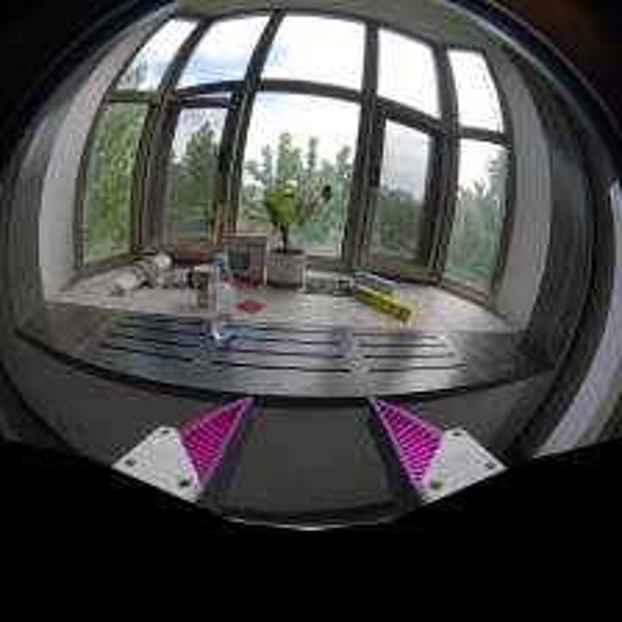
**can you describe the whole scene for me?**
a gripper with two pink ribbed fingers is facing a wide bay window with a speckled sill and a dark slotted ledge in front. a potted plant, a bottle, some boxes and a few other small items sit on the sill. outside there are green trees under a cloudy sky.

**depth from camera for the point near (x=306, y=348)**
62 centimeters

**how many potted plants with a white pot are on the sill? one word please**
one

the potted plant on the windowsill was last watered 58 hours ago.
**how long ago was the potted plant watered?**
it was last watered 58 hours ago.

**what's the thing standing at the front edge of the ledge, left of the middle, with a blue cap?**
a clear plastic bottle

